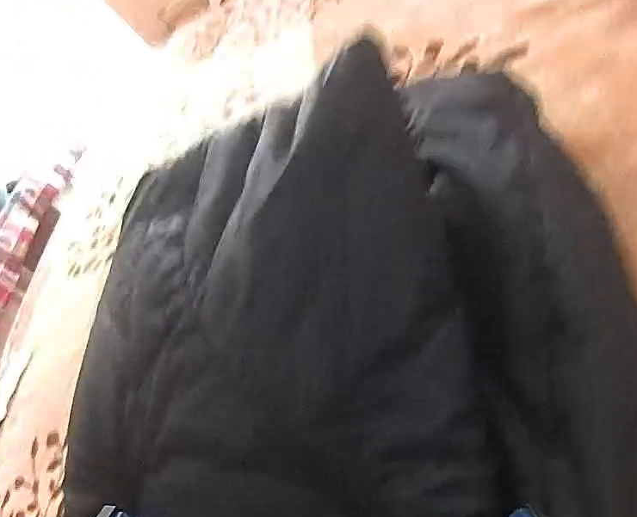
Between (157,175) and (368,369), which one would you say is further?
(157,175)

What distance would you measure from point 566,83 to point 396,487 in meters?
0.288

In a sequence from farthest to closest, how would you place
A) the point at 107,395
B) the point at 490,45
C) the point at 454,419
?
1. the point at 490,45
2. the point at 107,395
3. the point at 454,419

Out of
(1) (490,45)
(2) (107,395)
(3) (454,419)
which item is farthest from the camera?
(1) (490,45)

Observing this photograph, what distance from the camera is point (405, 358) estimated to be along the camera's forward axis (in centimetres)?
16.8

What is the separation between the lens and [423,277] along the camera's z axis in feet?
0.566

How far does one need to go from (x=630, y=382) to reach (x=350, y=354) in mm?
100

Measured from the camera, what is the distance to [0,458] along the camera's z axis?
52.7cm

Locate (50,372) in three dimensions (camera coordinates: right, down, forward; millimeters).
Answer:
(-311, 119, 550)

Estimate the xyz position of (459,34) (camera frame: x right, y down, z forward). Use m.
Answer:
(0.124, -0.210, 0.445)

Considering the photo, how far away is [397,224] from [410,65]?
32.9cm

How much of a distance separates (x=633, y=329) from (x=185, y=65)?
1.133 m

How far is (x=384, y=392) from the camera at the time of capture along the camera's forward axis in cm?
16.8

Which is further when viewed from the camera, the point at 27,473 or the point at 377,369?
the point at 27,473

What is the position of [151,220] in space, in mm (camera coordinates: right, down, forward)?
(-83, -21, 259)

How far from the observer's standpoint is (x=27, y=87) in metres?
2.690

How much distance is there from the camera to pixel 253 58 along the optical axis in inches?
30.73

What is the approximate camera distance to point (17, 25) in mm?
2407

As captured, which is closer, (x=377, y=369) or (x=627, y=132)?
(x=377, y=369)

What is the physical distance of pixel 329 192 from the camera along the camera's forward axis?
18.3cm

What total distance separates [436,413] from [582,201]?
0.384ft

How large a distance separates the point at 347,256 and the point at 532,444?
91 mm

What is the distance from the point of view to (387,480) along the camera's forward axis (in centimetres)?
16.1
